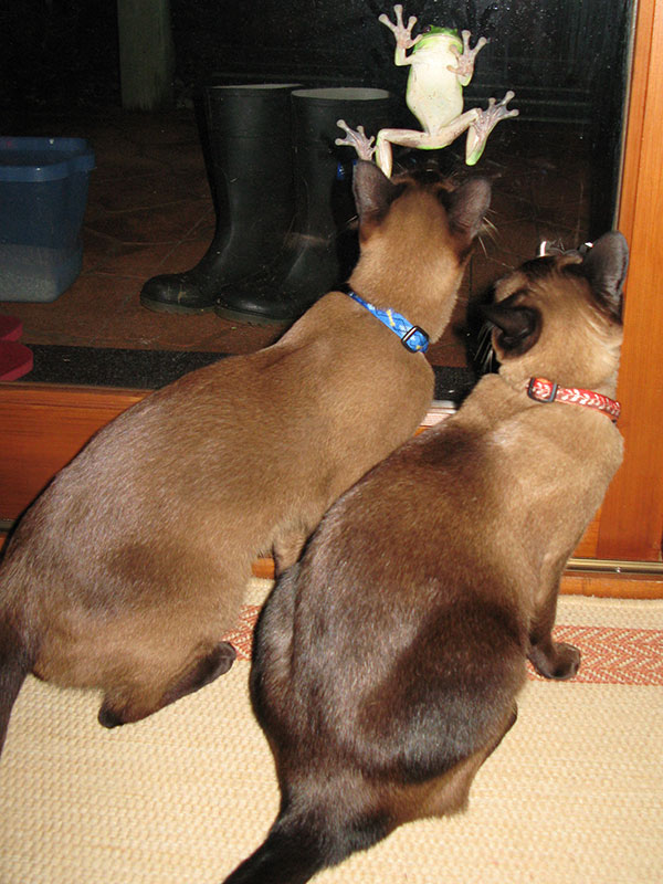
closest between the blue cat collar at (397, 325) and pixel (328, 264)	the blue cat collar at (397, 325)
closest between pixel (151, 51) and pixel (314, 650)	pixel (314, 650)
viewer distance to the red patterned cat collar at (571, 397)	102.5 centimeters
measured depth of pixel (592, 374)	103.7 centimeters
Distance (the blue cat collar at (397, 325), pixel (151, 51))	39.8 centimeters
